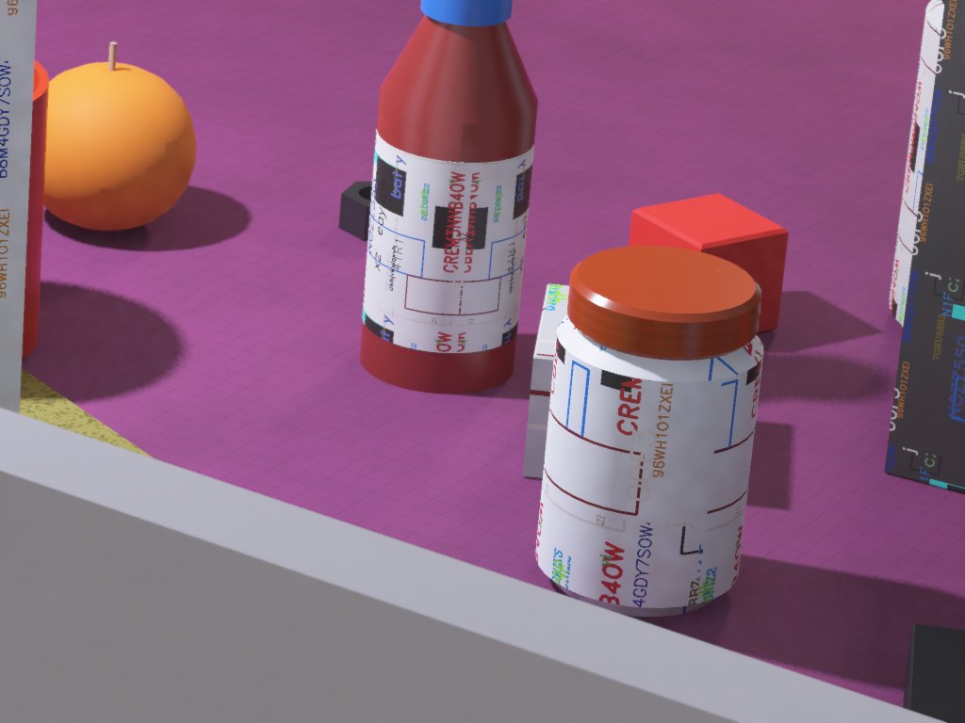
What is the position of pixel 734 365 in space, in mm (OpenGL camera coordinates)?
(75, -1, -1279)

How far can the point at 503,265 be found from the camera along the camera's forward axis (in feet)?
4.721

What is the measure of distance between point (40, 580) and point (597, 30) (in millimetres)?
1135

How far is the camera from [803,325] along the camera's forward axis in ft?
5.022

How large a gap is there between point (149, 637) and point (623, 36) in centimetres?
114.0

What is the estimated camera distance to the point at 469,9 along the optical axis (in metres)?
1.407

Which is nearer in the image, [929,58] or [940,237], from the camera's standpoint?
[940,237]

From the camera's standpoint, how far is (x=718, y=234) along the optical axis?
1497 mm

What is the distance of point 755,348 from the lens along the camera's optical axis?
129.1 cm

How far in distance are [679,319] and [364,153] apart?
0.409 m

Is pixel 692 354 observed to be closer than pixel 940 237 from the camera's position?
Yes

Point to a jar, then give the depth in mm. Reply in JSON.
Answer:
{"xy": [650, 430], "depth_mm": 1275}

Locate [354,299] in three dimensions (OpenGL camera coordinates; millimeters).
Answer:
(-45, 22, -1519)

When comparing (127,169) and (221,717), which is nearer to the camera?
(221,717)

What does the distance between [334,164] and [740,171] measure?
15.9cm

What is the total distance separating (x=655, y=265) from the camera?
51.15 inches

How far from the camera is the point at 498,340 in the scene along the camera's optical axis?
1.450m

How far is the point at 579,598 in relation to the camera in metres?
1.307
